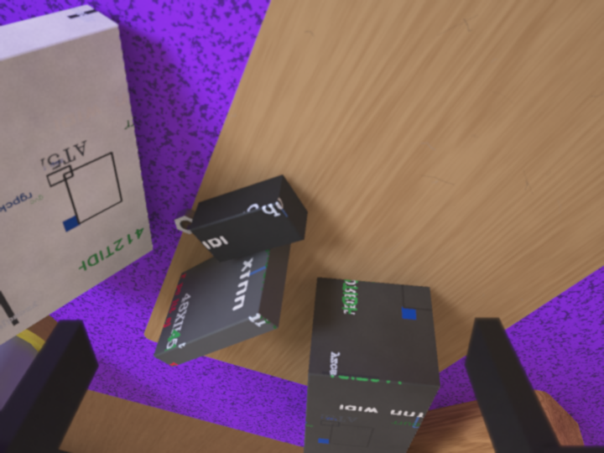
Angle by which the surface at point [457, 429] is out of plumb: 0°
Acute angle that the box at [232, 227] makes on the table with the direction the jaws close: 25°
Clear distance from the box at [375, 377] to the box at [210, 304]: 3.7 cm
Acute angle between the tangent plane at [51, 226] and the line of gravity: 36°
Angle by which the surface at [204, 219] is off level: 90°
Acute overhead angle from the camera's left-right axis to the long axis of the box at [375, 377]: 89°
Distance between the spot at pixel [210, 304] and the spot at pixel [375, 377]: 9.8 cm
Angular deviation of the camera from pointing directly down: 47°
